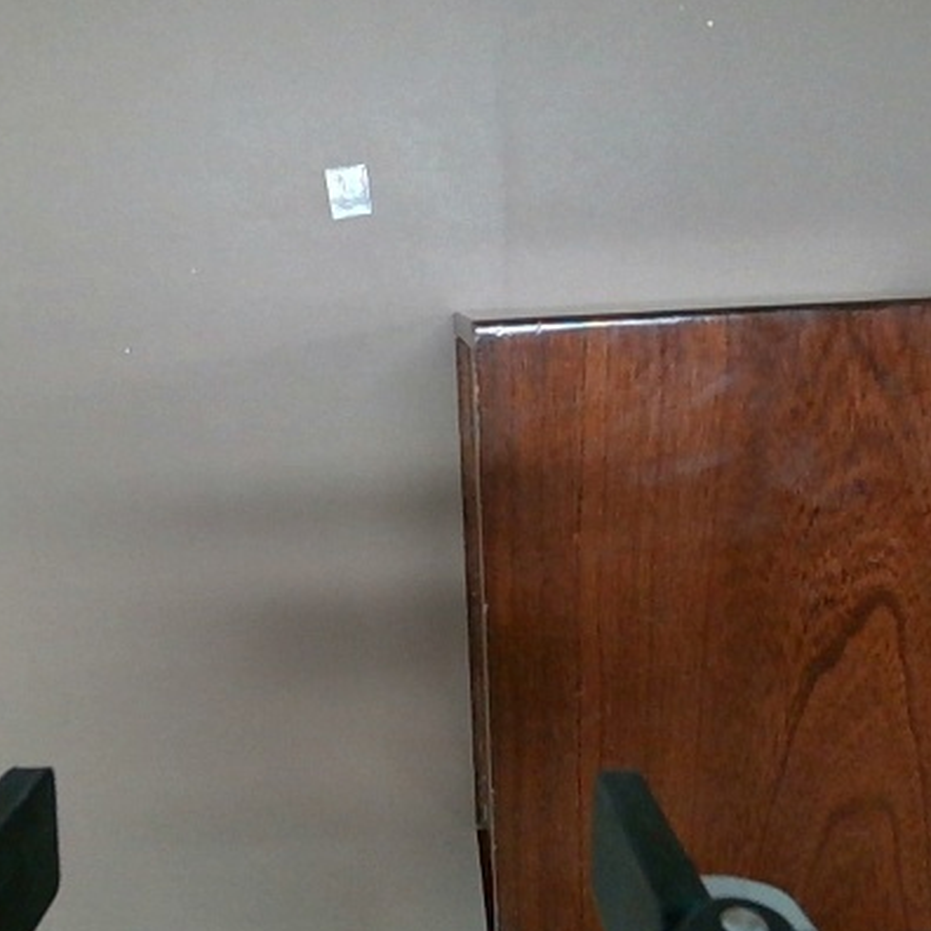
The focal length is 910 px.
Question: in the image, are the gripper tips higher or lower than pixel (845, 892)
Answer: higher

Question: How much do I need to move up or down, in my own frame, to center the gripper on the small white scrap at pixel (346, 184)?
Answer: up 18.4 centimeters

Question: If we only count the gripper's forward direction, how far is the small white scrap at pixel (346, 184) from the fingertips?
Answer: 39.2 centimeters

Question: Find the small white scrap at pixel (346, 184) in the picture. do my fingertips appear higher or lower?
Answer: lower

